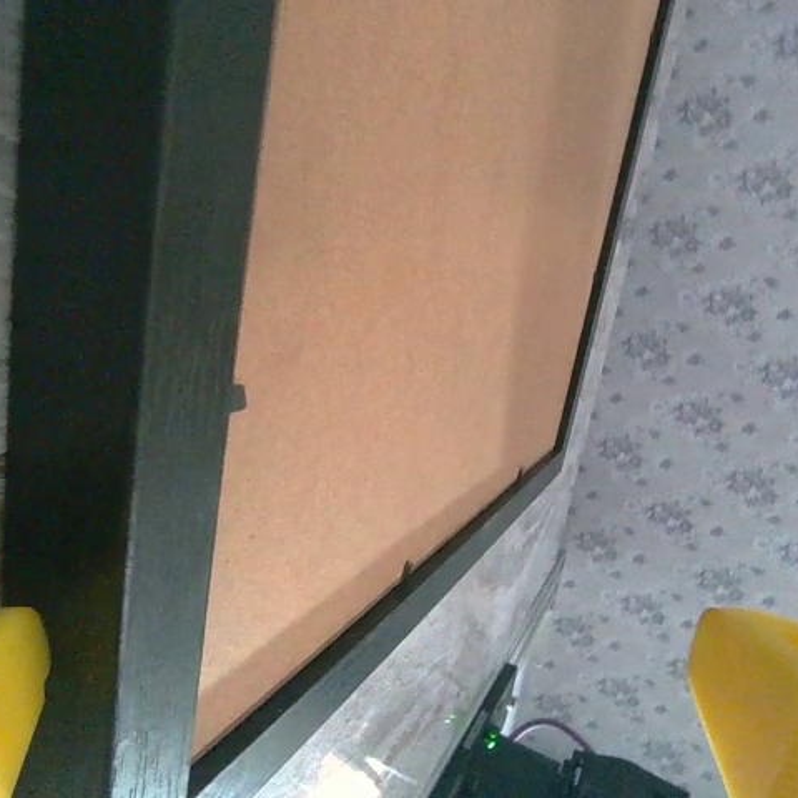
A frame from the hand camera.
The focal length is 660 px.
sideways alignment to the brown backing board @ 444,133: 0.022 m right
sideways alignment to the black bar @ 142,92: 0.028 m left
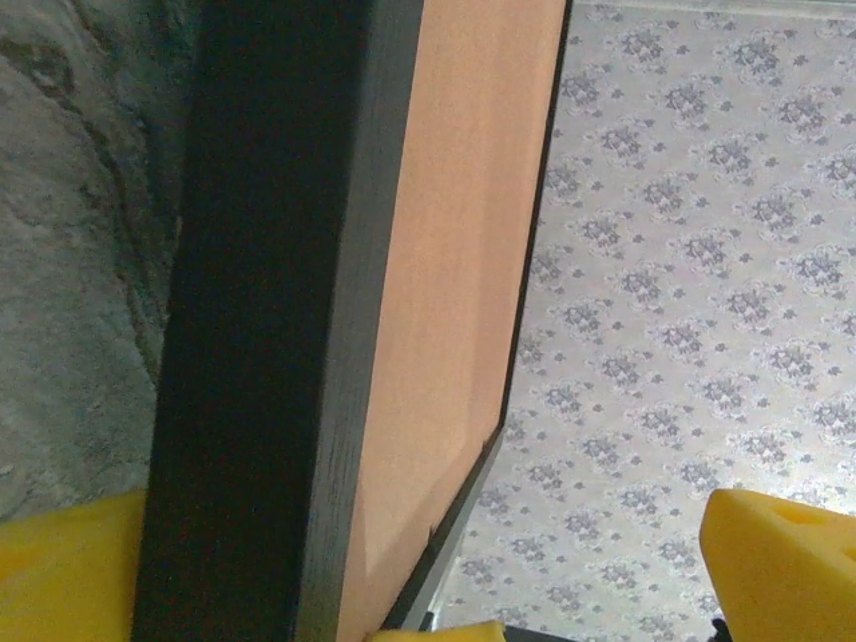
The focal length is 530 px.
sideways alignment to the black bar @ 301,100: 0.019 m left
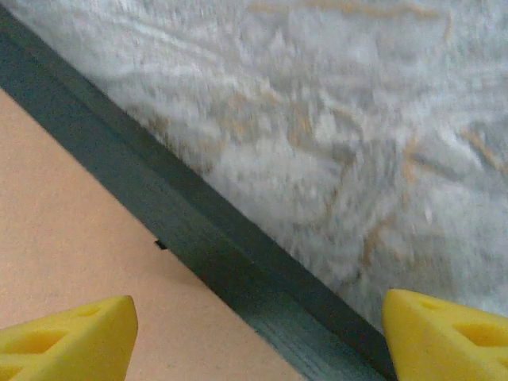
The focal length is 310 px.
sideways alignment to the black bar @ 275,295: 0.005 m right
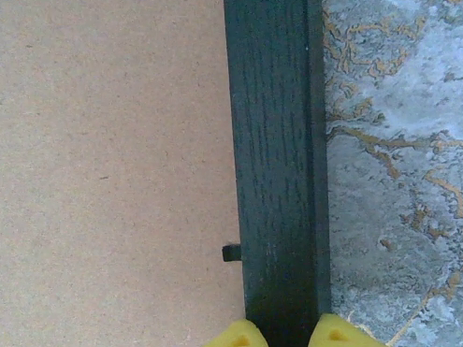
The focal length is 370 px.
sideways alignment to the black bar @ 273,15: 0.003 m left
